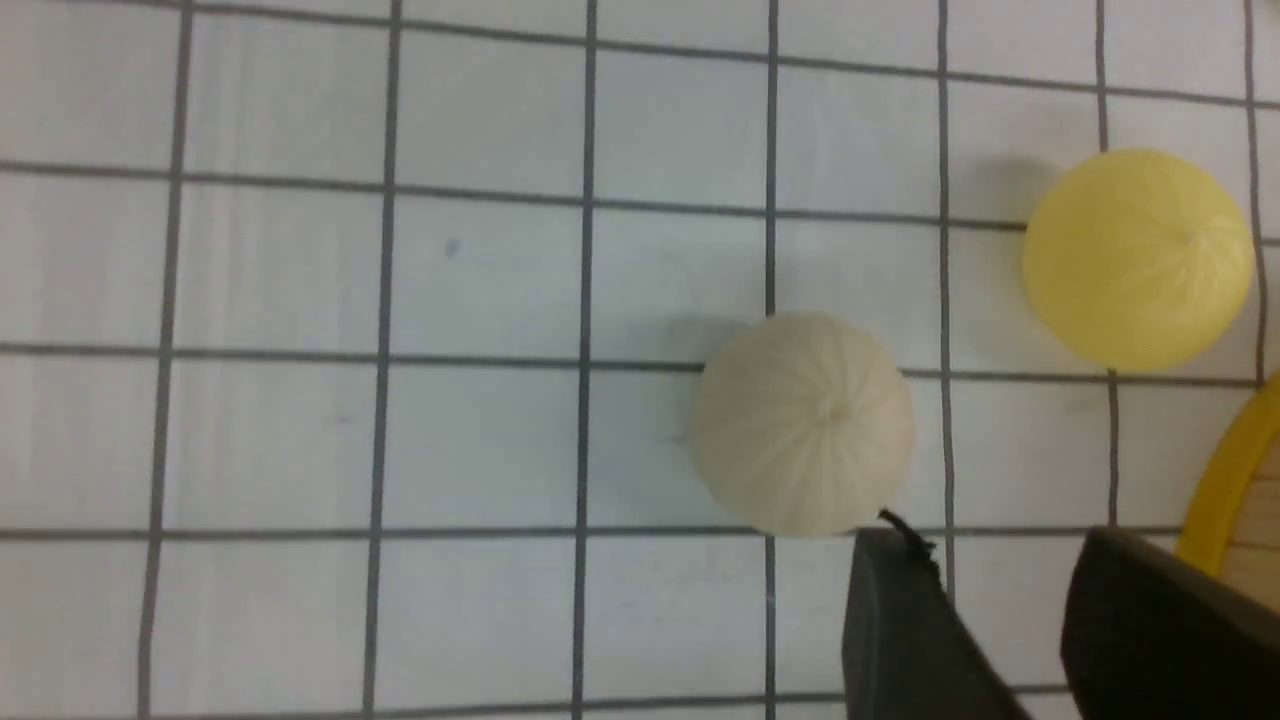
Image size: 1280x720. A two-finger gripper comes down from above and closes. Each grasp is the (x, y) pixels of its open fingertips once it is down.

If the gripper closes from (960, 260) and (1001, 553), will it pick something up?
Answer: No

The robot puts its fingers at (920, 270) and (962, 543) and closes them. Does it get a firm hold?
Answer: No

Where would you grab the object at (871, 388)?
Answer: [[779, 273], [814, 578]]

